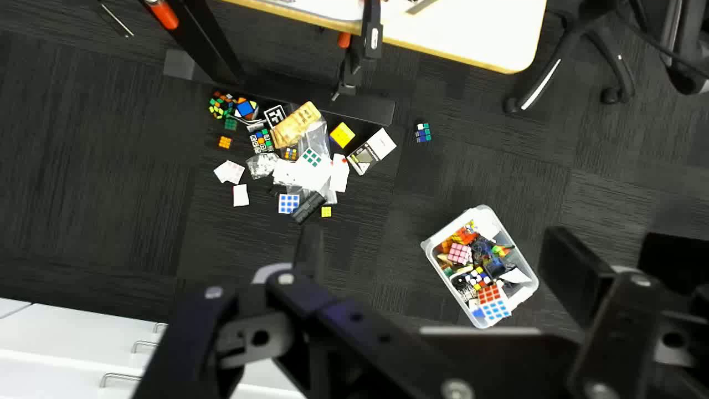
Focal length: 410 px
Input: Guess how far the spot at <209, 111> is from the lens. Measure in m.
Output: 1.262
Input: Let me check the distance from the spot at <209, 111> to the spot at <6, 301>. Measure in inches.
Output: 31.2
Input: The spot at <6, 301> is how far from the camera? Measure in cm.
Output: 116.4
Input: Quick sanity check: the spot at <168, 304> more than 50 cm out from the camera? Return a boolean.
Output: true
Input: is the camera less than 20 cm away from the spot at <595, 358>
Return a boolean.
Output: true
